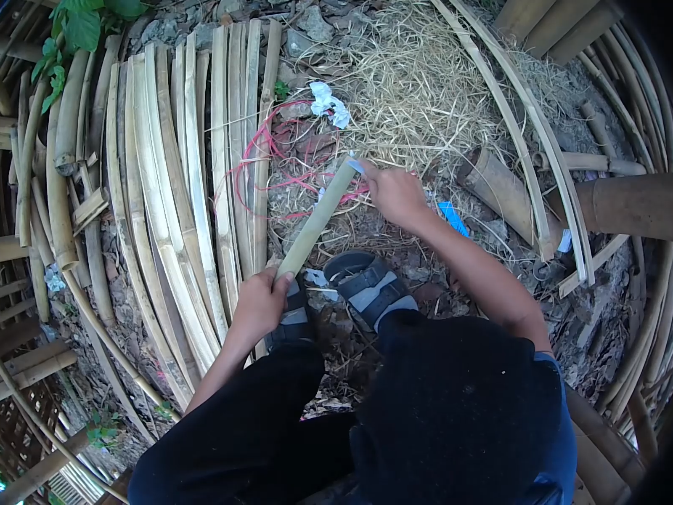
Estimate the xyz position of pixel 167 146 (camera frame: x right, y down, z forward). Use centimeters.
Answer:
(-33.6, -22.0, 41.0)

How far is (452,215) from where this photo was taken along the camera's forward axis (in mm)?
479

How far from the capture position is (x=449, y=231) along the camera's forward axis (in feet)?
1.152

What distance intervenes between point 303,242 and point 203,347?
334 millimetres

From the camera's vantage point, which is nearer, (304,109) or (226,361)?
(226,361)

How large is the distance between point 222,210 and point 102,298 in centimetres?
51.9

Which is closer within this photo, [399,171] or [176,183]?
[399,171]

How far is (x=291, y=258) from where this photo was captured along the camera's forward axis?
1.342 feet

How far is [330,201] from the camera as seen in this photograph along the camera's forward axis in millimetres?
432

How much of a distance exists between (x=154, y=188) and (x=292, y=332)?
40.4cm

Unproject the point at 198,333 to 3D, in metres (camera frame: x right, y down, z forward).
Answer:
(-0.294, 0.175, 0.481)

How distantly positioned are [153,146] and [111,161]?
127 millimetres

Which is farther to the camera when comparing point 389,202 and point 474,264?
point 389,202

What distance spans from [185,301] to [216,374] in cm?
23.9

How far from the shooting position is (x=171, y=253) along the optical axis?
446 mm

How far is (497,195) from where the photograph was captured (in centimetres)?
39.9

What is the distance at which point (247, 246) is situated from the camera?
1.615ft

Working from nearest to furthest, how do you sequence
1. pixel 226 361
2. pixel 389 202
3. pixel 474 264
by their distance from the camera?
1. pixel 226 361
2. pixel 474 264
3. pixel 389 202

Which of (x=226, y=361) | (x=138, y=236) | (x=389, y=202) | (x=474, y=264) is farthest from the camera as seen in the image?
(x=138, y=236)

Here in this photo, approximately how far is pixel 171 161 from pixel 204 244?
18.7 centimetres

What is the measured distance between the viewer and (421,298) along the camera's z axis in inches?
20.39

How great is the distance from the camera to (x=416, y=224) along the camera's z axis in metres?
0.369

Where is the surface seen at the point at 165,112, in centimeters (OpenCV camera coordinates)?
(-34.8, -30.1, 39.6)
